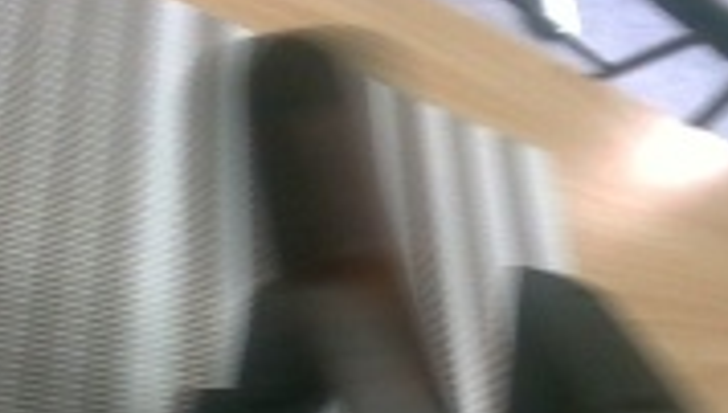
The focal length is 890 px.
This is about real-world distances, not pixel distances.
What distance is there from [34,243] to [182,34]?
8.5cm

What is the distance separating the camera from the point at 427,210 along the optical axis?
271 millimetres

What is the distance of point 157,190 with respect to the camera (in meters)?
0.217

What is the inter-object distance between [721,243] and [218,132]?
0.230m

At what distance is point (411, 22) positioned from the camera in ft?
1.050

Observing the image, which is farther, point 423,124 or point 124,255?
point 423,124

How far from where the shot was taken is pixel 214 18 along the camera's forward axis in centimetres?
26.2

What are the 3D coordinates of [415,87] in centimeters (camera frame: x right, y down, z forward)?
(1.6, -3.8, 30.1)

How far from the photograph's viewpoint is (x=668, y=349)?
30.8 cm

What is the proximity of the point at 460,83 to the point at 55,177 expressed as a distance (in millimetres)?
160

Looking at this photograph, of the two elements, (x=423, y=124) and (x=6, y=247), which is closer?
(x=6, y=247)

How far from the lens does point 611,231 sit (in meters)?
0.326

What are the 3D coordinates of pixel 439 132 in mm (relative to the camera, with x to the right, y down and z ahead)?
(24, -23, 295)

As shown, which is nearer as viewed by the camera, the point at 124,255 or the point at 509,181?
the point at 124,255

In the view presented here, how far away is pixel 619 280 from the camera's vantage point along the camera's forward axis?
313 millimetres

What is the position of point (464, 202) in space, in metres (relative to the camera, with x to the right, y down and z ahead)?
(0.031, -0.001, 0.284)

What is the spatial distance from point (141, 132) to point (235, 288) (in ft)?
0.152

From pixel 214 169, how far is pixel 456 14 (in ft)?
0.476

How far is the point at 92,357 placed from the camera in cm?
18.3

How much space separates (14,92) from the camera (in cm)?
20.8

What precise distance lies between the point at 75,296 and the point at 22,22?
0.075 metres
